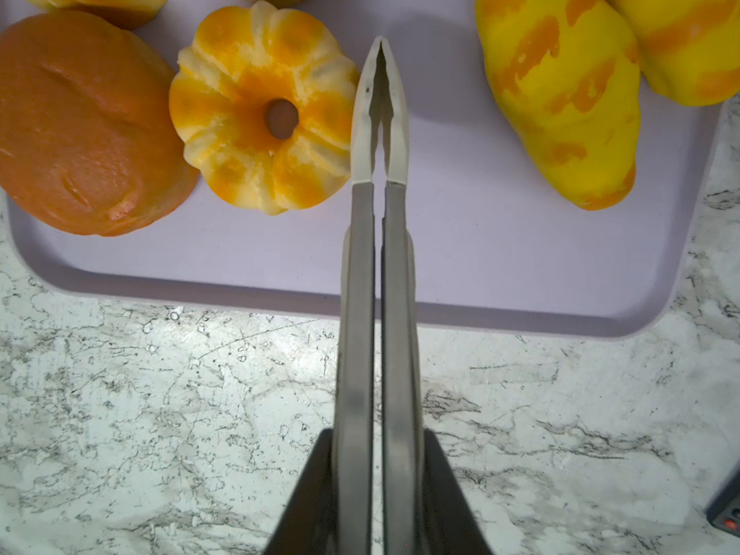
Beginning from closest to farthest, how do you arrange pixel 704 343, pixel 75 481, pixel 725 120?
1. pixel 725 120
2. pixel 704 343
3. pixel 75 481

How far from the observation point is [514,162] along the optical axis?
191mm

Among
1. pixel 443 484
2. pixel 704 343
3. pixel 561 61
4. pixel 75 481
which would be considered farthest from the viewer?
pixel 75 481

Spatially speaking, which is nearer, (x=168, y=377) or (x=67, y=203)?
(x=67, y=203)

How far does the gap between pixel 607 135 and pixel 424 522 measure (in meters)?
0.17

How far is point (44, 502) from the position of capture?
0.26 m

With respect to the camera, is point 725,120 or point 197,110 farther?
point 725,120

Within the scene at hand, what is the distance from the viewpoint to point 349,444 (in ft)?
0.24

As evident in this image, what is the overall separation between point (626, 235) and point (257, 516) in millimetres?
303

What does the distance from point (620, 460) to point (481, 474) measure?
0.319 feet

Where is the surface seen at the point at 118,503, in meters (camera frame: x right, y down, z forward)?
(-0.177, 0.149, 0.262)

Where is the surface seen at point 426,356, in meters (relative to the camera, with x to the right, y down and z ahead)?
(0.037, 0.047, 0.228)

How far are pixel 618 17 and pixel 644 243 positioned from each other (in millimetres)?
119

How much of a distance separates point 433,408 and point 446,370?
2.7 cm

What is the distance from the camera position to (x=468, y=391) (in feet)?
0.77

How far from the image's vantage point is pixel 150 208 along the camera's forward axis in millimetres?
168

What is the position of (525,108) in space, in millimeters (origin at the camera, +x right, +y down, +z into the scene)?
(74, -76, 159)

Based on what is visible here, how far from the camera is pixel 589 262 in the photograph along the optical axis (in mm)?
206

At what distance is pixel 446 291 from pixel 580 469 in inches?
6.29

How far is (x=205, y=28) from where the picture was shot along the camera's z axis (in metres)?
0.14

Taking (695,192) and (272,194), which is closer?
(272,194)

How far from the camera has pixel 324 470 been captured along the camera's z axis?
0.08 metres

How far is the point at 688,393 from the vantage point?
0.757 ft
